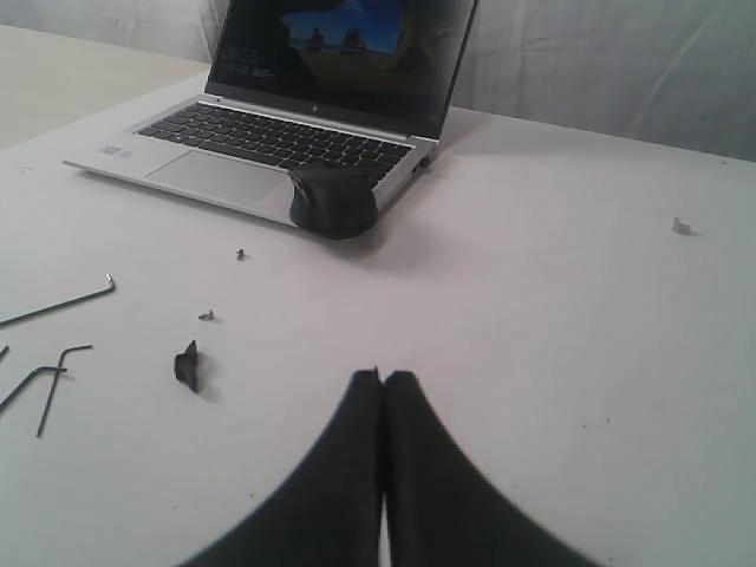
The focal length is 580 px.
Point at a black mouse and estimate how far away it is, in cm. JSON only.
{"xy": [334, 206], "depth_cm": 44.0}
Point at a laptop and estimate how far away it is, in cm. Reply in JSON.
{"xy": [343, 83], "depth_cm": 63.7}
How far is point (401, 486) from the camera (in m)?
0.078
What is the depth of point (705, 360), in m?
0.371
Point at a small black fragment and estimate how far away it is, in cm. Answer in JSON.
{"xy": [184, 366], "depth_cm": 33.8}
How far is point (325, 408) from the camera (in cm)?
32.5
